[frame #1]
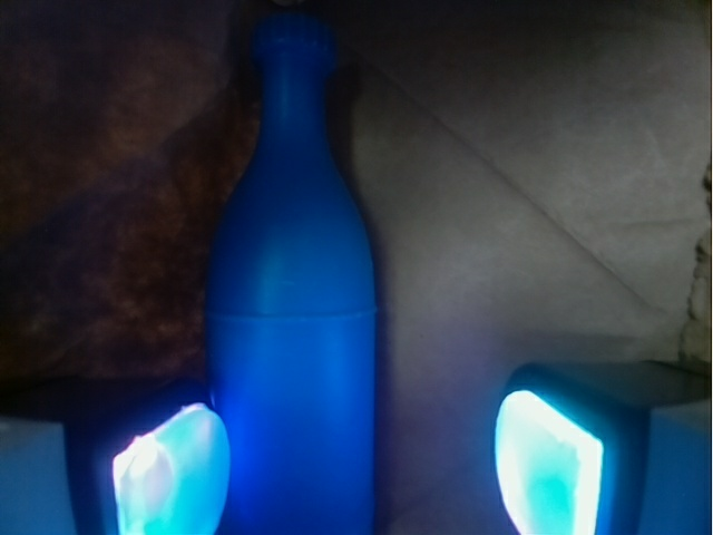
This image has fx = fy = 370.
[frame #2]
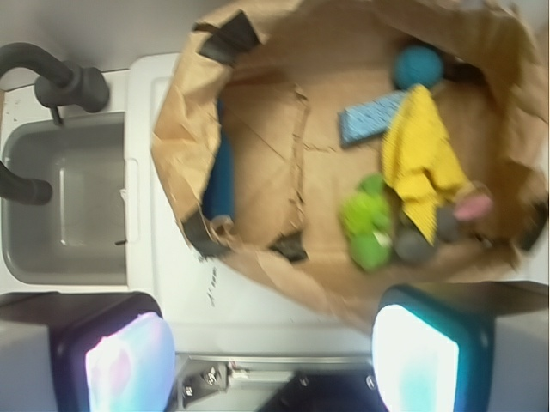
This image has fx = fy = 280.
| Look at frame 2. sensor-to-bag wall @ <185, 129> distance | 0.168 m. |
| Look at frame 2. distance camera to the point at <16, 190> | 0.208 m. |
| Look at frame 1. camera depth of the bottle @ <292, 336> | 0.067 m. |
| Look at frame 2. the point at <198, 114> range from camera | 0.170 m. |
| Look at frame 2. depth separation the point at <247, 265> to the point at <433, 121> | 0.059 m. |
